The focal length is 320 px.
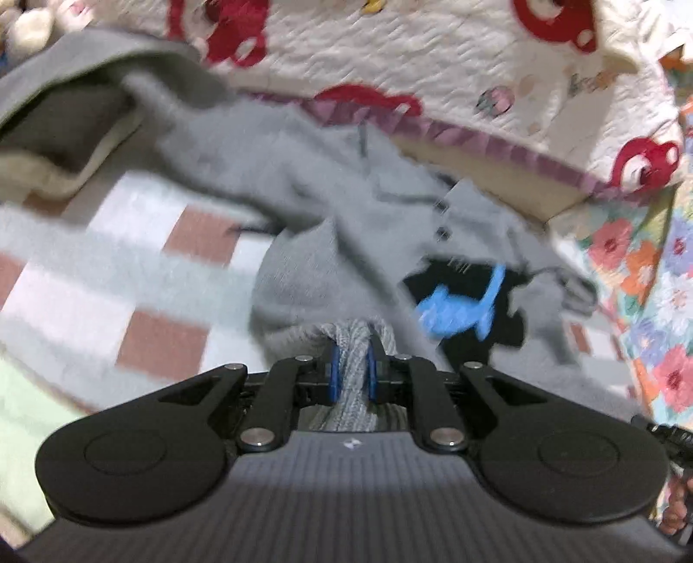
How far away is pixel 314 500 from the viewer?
0.044 metres

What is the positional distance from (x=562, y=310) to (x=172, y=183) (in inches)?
25.14

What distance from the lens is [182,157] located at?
290mm

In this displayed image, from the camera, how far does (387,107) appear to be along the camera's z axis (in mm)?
528

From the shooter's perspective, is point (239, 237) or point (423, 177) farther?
point (423, 177)

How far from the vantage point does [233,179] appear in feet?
1.094

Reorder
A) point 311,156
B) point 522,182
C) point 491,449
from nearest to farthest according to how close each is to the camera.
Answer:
point 491,449 < point 311,156 < point 522,182

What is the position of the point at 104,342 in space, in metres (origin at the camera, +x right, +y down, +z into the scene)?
(-0.187, 0.053, 0.191)

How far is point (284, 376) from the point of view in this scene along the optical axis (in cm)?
9.1

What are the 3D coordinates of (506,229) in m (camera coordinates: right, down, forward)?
(0.245, -0.068, 0.468)

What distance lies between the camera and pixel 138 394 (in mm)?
183

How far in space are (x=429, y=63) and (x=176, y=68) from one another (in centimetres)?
40.6

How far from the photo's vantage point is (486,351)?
313mm

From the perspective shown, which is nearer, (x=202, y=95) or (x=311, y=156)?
(x=202, y=95)

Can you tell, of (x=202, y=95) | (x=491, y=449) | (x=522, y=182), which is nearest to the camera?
(x=491, y=449)

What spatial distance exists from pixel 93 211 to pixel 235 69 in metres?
0.369

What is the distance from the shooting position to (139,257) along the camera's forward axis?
24.7 centimetres

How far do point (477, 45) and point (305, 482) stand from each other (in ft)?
2.035

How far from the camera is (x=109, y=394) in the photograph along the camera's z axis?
17.1 cm

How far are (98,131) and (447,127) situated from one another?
55.5cm

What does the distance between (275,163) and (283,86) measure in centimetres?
22.6

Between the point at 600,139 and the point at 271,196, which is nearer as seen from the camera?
the point at 271,196

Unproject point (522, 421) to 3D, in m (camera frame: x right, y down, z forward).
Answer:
(0.039, 0.034, 0.061)
